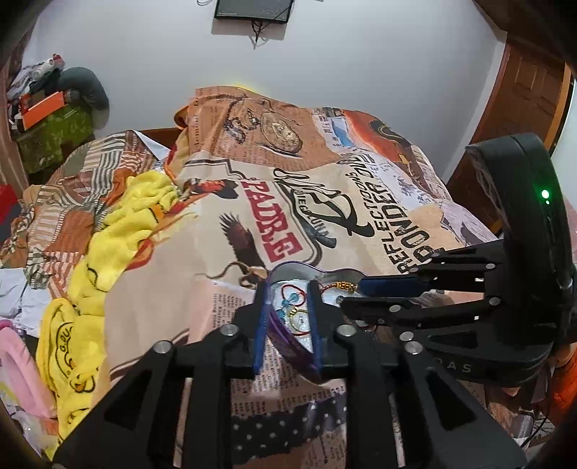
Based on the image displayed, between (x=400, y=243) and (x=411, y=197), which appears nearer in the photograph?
(x=400, y=243)

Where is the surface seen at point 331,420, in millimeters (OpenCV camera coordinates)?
(32, 139, 119)

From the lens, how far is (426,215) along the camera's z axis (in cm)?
29.3

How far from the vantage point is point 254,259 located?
21.6cm

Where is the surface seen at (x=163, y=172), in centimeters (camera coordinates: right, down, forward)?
(-31.7, -15.3, 48.3)

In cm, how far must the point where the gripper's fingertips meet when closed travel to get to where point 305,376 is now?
7.7

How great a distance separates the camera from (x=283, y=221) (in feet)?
0.836

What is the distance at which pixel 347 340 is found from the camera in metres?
0.071

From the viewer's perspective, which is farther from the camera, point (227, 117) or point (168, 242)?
point (227, 117)

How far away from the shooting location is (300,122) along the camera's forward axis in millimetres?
656

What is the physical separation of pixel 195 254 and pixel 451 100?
2167mm

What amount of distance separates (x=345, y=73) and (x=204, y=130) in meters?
1.192

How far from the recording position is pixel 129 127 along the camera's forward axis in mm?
1067

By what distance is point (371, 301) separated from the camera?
13.7 centimetres

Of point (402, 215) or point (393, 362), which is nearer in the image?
point (393, 362)

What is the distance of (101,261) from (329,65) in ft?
4.787

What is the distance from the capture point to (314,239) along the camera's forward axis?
0.249 metres

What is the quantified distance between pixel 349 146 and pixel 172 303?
0.638m

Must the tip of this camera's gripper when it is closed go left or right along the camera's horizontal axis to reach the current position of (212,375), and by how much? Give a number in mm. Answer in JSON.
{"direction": "left", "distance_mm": 23}

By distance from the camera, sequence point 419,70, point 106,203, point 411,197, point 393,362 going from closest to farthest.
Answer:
1. point 393,362
2. point 411,197
3. point 106,203
4. point 419,70

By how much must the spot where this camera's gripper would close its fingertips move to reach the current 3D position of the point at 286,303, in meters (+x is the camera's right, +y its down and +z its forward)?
(-0.002, 0.021, 0.039)

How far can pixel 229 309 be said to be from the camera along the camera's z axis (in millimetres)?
168

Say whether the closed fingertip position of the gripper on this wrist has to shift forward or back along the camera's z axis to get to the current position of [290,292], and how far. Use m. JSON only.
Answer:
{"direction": "forward", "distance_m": 0.049}

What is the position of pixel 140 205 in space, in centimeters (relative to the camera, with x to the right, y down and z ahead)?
(-24.4, -4.6, 30.4)

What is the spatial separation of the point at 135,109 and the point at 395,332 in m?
1.604

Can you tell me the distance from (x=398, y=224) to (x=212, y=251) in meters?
0.253

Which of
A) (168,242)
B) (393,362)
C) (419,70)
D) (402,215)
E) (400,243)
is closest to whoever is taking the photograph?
(393,362)
